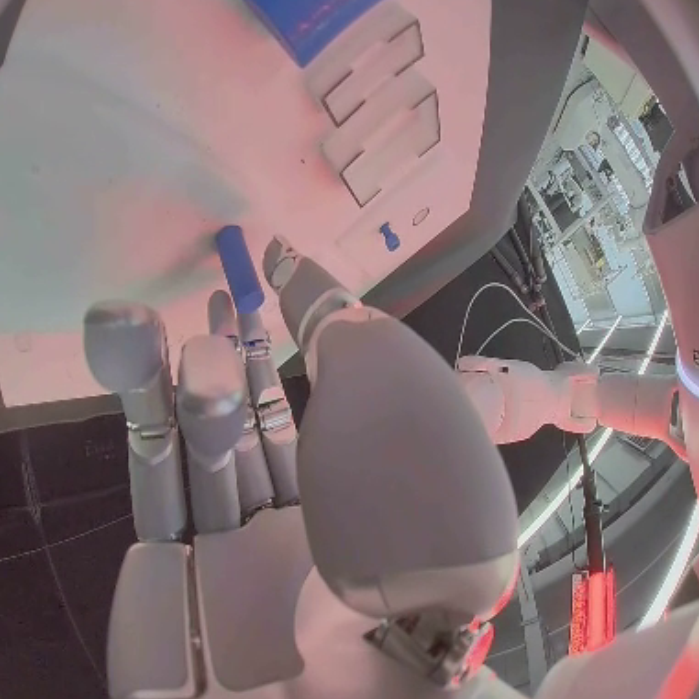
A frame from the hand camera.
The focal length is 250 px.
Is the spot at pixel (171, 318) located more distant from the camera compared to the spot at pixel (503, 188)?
No

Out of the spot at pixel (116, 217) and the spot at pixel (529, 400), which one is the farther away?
The spot at pixel (529, 400)

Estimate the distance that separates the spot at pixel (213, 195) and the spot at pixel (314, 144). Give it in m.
0.060 metres

